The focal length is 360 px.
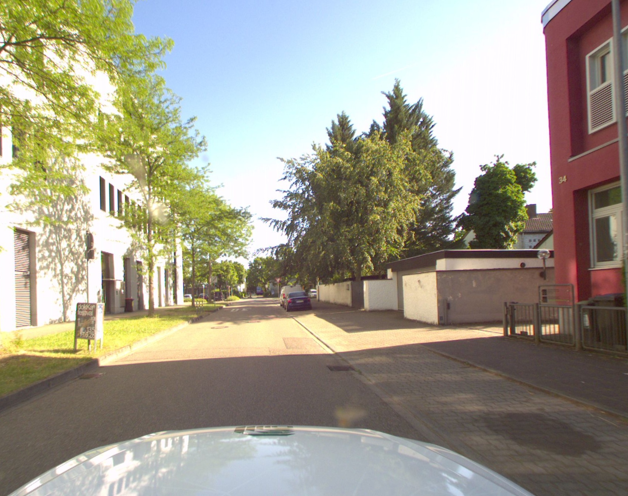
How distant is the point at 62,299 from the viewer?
16797 mm

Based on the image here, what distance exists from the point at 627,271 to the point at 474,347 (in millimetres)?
2992

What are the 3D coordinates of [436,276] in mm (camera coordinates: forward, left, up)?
(13571, -4211, -1068)

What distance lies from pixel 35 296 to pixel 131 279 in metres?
12.4

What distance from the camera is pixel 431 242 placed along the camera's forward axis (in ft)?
103

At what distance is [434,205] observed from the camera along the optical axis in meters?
29.0

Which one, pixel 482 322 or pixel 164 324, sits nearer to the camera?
pixel 482 322

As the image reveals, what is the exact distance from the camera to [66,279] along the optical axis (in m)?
17.3

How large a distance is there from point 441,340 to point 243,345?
5248 mm

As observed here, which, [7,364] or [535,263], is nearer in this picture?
[7,364]

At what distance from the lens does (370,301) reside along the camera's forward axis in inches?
849

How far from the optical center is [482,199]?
28.4 meters

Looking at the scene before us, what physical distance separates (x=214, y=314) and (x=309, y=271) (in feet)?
25.1

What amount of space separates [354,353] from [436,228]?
21660 mm

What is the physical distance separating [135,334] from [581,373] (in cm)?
1151

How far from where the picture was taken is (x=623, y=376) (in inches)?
228

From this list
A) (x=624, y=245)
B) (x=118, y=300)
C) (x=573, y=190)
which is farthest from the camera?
(x=118, y=300)

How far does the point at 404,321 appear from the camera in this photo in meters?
15.2

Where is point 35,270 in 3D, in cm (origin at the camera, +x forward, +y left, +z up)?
(1485, 1288, -95)

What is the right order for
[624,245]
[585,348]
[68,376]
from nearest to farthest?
[68,376]
[624,245]
[585,348]

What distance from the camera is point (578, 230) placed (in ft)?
33.1

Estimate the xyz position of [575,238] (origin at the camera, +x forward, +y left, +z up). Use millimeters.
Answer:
(10053, -6278, 136)

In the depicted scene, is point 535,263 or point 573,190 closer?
point 573,190
